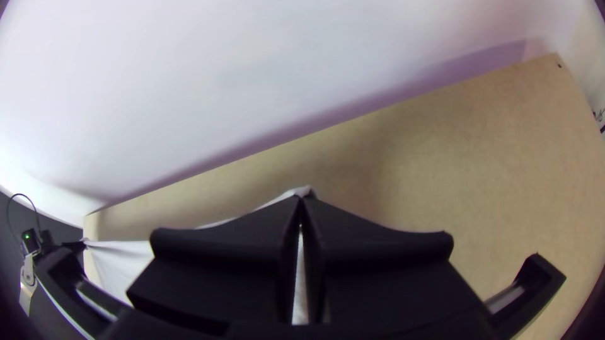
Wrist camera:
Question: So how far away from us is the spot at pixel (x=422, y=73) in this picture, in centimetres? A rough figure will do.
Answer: 18 centimetres

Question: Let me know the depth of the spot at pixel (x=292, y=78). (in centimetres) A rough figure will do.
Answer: 17 centimetres

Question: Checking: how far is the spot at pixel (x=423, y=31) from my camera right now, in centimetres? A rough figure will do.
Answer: 14 centimetres

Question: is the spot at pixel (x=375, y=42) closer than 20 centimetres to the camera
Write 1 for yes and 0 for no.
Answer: 1

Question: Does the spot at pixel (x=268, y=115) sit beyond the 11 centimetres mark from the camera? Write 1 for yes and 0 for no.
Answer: 1

